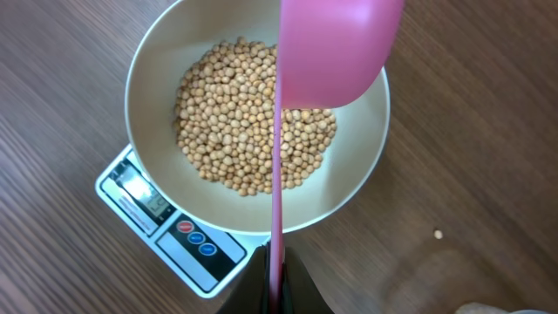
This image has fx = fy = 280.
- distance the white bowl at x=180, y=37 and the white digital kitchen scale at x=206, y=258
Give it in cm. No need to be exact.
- approximately 18 cm
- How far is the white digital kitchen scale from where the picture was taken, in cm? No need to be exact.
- approximately 25 cm
